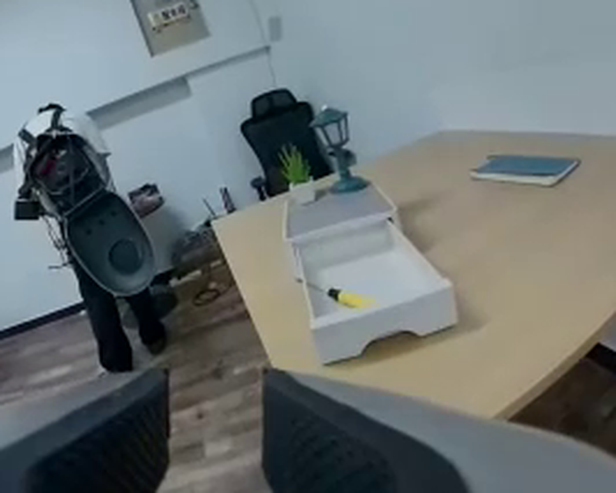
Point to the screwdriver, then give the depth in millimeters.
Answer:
(343, 302), 516 millimeters

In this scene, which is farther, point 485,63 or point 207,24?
point 207,24

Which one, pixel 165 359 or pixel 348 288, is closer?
pixel 348 288

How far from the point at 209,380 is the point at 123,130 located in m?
1.87

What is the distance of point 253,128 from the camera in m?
2.31

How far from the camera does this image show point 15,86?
5.728 ft

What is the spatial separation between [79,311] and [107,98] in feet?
5.78

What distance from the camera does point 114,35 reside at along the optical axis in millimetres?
1927

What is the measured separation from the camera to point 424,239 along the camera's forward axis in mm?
660

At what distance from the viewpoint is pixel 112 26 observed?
74.69 inches

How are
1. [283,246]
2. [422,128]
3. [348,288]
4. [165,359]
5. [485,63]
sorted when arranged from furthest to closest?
1. [165,359]
2. [422,128]
3. [485,63]
4. [283,246]
5. [348,288]

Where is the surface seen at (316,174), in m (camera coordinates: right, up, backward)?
(0.068, 0.515, -2.519)

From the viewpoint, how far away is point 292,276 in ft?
2.22

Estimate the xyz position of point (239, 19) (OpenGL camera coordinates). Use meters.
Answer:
(-0.430, 1.668, -2.208)

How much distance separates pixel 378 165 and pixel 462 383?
3.084ft

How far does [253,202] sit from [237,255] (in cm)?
190.0

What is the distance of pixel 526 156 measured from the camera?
86.3 centimetres

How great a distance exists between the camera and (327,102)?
2190 mm
